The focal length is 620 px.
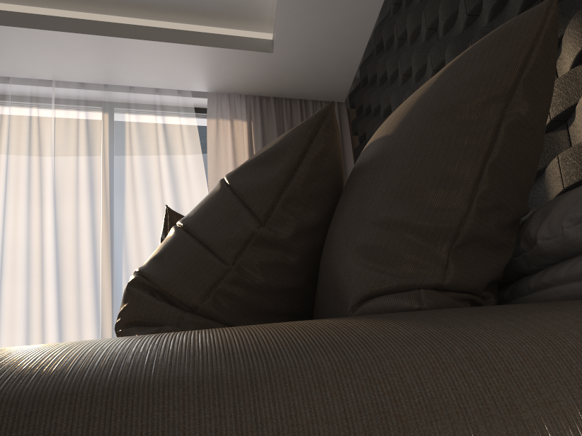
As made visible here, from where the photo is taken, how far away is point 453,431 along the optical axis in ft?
1.32

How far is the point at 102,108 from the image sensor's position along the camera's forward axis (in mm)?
3959

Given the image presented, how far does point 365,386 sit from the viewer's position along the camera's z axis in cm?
43

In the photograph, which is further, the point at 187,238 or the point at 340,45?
the point at 340,45

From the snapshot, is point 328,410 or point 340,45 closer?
point 328,410

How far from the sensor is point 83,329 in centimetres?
362

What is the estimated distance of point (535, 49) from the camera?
3.01ft

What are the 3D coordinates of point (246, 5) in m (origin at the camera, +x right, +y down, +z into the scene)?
(-0.25, -1.20, 3.57)

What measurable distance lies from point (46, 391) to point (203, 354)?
0.36ft

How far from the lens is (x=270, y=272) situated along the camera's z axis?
1082 mm

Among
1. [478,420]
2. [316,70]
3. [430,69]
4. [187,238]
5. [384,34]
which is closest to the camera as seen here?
[478,420]

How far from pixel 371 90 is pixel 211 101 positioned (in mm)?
1090

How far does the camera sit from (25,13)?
11.2ft

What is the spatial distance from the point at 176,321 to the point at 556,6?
2.55ft

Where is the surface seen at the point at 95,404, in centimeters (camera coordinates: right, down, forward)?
(-13, 12, 42)

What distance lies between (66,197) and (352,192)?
10.0 feet

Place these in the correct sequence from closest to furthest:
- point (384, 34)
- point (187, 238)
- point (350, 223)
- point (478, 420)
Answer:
point (478, 420), point (350, 223), point (187, 238), point (384, 34)

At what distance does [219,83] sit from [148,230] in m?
1.04

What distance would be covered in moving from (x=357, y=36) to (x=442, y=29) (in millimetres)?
1191

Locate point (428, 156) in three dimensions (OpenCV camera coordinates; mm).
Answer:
(206, -93, 919)

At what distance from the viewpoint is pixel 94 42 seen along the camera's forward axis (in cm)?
355

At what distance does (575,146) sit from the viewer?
5.09ft
